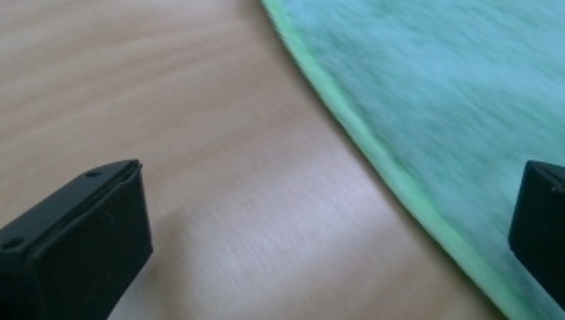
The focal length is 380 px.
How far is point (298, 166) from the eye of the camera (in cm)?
11.5

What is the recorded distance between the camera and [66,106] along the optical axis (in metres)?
0.127

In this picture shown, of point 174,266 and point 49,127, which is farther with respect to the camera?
point 49,127

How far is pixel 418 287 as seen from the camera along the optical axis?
97mm

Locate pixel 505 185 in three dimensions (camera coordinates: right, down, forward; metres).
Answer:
(0.067, 0.008, 0.109)

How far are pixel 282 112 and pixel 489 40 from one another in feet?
0.267

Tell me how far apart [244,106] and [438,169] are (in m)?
0.064

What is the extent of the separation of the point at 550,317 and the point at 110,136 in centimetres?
13.6

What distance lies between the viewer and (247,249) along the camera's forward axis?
0.104 metres

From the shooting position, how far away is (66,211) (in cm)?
6.5

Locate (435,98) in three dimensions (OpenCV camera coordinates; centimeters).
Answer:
(5.1, -2.1, 12.4)

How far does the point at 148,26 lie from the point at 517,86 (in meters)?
0.132

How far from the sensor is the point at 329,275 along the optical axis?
3.91 inches

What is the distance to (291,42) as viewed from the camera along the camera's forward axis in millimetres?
137

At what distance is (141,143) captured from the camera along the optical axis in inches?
4.72

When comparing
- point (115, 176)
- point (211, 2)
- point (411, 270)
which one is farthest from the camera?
point (211, 2)

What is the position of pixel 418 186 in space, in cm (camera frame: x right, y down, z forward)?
(4.1, 0.8, 11.0)

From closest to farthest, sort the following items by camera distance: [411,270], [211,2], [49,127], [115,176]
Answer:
1. [115,176]
2. [411,270]
3. [49,127]
4. [211,2]

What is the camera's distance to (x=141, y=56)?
0.445 feet

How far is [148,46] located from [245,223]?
75 mm

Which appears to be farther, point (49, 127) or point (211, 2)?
point (211, 2)

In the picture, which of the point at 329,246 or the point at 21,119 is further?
the point at 21,119

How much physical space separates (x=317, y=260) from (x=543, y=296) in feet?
0.200
